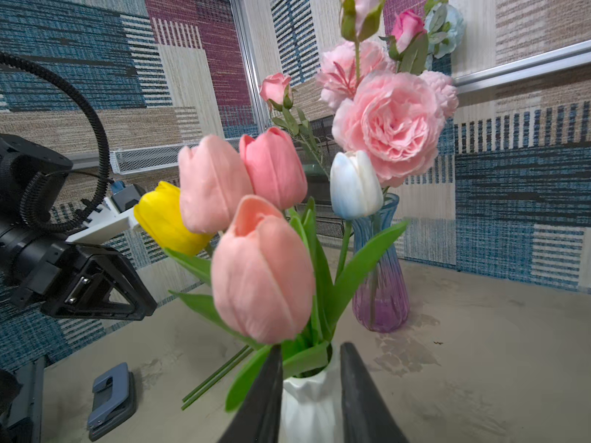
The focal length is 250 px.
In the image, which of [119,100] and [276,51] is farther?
[276,51]

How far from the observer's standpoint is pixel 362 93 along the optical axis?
17.2 cm

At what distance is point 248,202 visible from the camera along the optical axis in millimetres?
83

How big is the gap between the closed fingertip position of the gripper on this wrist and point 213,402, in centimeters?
39.6

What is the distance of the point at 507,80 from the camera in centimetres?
40.7

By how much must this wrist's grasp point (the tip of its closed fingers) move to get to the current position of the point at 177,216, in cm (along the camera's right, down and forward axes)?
(-7.1, -5.3, 4.6)

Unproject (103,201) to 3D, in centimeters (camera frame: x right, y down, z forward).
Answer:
(-23.2, -2.2, 31.9)

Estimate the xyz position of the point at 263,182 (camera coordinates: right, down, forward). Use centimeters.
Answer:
(-1.6, -1.9, 13.3)

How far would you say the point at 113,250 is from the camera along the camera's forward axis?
0.345m

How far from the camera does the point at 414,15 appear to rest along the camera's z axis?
0.334 meters

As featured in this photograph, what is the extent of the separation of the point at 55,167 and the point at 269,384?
1.179ft

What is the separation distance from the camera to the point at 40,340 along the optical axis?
0.622 m

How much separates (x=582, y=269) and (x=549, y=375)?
0.261m

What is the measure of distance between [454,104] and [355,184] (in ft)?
0.927

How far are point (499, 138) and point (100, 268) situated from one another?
68.1 cm

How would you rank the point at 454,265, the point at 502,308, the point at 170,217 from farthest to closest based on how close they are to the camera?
the point at 454,265 > the point at 502,308 > the point at 170,217

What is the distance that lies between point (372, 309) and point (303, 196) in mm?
371

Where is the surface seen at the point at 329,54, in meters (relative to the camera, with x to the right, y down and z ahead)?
(0.035, -0.158, 0.249)

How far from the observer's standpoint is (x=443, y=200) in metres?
0.583

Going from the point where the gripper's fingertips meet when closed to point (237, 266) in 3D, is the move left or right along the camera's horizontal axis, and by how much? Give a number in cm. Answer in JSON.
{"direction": "left", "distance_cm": 2.3}

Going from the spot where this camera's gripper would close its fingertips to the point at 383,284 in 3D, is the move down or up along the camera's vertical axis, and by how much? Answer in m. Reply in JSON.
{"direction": "down", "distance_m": 0.053}

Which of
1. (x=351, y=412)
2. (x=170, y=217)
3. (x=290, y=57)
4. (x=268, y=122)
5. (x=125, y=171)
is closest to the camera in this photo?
(x=351, y=412)

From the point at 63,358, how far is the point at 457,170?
972 mm

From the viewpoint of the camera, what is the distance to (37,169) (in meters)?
0.292

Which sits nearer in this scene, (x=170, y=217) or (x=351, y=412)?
(x=351, y=412)

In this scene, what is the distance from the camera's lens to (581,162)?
0.397 metres
